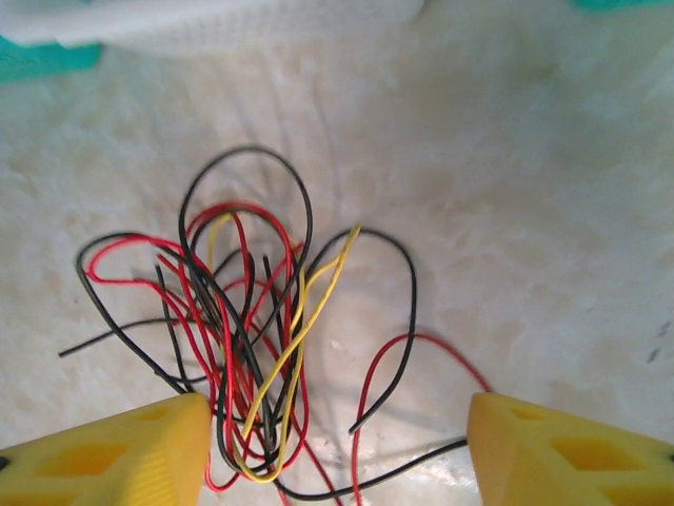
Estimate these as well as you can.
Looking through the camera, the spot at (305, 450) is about 25.9 centimetres away.
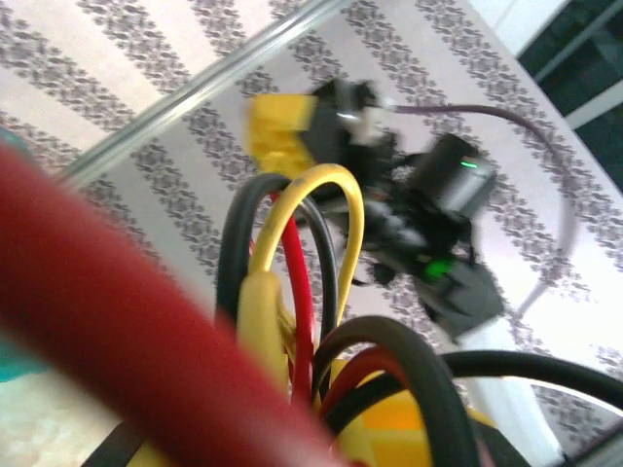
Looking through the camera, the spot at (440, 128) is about 77.0 centimetres away.
